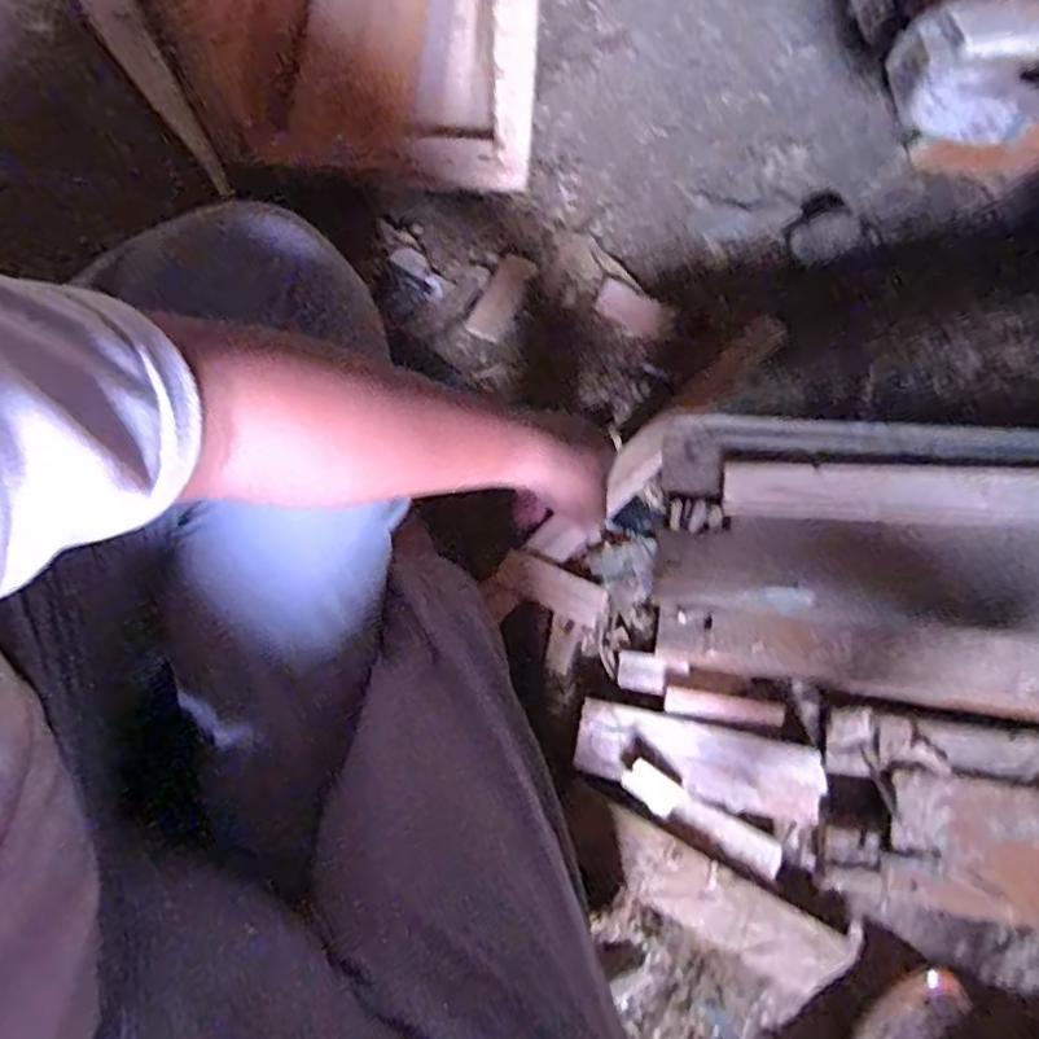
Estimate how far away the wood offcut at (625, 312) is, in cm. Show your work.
Edge pixels: (597, 294), (661, 329)
Actual size ≈ 7.4 cm
Size in the image = √((661 − 597)² + (329 − 294)²) = 73 px
Focal length ≈ 730 px
Distance = focal length × actual size ÷ size in the image = 730 × 7.4 ÷ 73 = 74.0 cm
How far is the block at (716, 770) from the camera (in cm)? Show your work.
Edge pixels: (578, 734), (828, 792)
Actual size ≈ 20.9 cm
Size in the image = √((828 − 578)² + (792 − 734)²) = 257 px
Distance = focal length × actual size ÷ size in the image = 730 × 20.9 ÷ 257 = 59.4 cm
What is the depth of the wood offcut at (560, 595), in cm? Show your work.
Edge pixels: (502, 562), (606, 613)
Actual size ≈ 10.1 cm
Size in the image = √((606 − 502)² + (613 − 562)²) = 116 px
Distance = focal length × actual size ÷ size in the image = 730 × 10.1 ÷ 116 = 63.6 cm
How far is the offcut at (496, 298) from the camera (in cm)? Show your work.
Edge pixels: (523, 257), (480, 339)
Actual size ≈ 9.3 cm
Size in the image = √((523 − 480)² + (339 − 257)²) = 93 px
Distance = focal length × actual size ÷ size in the image = 730 × 9.3 ÷ 93 = 73.0 cm
